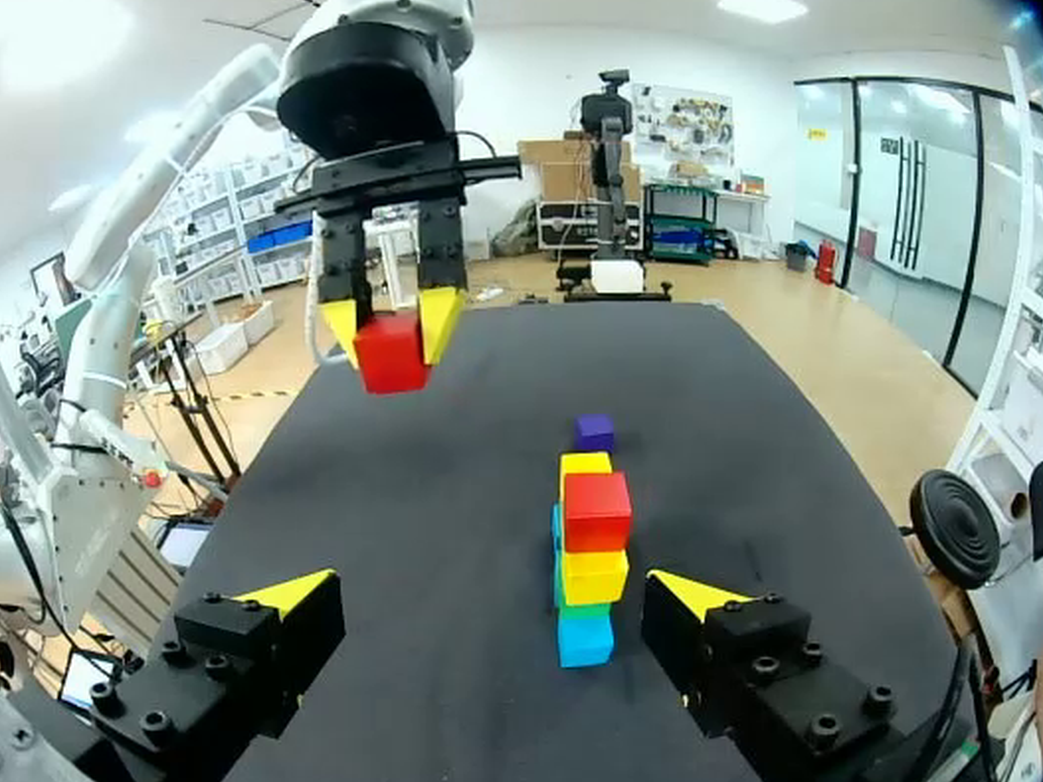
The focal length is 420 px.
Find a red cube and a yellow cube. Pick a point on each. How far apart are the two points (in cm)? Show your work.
Red cube: at (598, 503), depth ≈ 19.2 cm
Yellow cube: at (594, 575), depth ≈ 19.6 cm
Offset across the image ≈ 3.7 cm
Depth offset = 19.6 − 19.2 = 0.4 cm
Total distance = √(offset across the image² + depth offset²) = √(3.7² + 0.4²) = 3.7 cm
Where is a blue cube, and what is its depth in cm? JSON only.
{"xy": [584, 638], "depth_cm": 22.0}
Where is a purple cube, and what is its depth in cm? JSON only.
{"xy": [594, 430], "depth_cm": 37.8}
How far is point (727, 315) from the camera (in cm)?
64.3
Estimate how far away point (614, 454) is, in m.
0.394
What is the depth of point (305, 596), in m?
0.083
